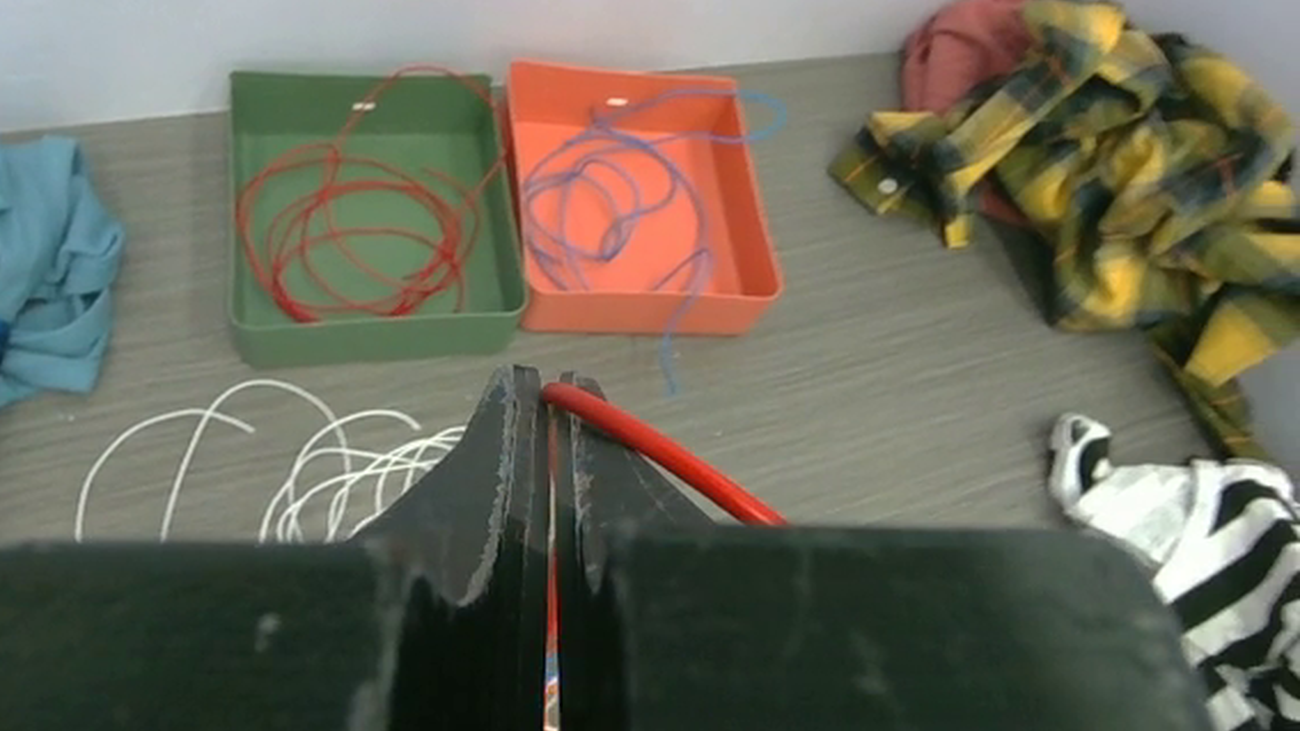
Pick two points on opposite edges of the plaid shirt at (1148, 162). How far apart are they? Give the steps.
Physical size ≈ 22.4 cm
Opposite edges: (1048, 310), (1220, 58)
Size in the image = √((1220 − 1048)² + (310 − 58)²) = 305 px
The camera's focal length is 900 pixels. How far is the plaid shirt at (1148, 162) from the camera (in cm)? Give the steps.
Depth = focal length × physical size / size in the image = 900 × 22.4 / 305 = 66.1 cm
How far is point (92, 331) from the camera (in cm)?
54.6
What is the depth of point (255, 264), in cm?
60.7
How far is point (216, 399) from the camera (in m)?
0.560
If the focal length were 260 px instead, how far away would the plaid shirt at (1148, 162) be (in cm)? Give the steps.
Depth = focal length × physical size / size in the image = 260 × 22.4 / 305 = 19.1 cm
